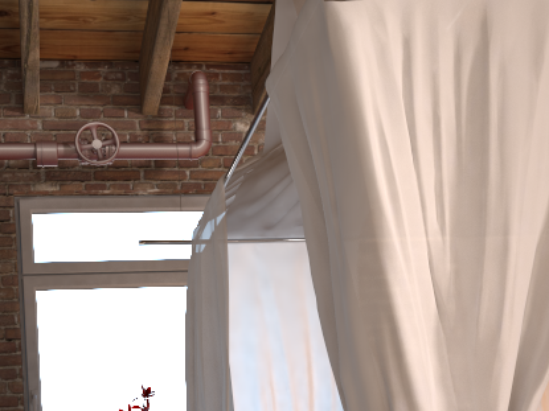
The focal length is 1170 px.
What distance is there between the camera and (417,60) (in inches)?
103

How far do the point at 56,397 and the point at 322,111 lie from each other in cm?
349

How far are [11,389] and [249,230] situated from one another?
5.60 feet

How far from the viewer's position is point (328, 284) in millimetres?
2835

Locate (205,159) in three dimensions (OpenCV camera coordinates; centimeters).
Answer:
(-36, -23, 620)

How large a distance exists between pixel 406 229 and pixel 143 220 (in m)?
3.77

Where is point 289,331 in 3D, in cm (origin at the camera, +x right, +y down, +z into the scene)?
(6, 51, 472)

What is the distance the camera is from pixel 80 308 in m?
5.95

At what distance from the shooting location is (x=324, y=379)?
466 cm

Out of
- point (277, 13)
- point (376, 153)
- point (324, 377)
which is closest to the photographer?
point (376, 153)

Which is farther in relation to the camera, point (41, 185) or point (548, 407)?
point (41, 185)

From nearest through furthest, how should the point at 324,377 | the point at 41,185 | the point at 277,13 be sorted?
the point at 277,13
the point at 324,377
the point at 41,185

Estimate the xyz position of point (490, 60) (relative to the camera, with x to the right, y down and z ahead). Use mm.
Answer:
(472, -315, 2637)

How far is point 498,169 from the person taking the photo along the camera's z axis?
258 cm

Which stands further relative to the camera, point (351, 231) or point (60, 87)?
point (60, 87)

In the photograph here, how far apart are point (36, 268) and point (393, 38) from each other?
368 centimetres

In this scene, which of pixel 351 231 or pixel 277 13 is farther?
pixel 277 13

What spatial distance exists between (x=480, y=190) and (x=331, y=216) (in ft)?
1.11

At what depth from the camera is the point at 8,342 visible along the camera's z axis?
5.74 metres

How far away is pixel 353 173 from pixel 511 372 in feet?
1.78

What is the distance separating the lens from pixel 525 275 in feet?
8.32

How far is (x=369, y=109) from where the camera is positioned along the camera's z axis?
8.33 feet

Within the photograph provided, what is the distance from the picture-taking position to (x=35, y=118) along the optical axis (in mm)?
6090
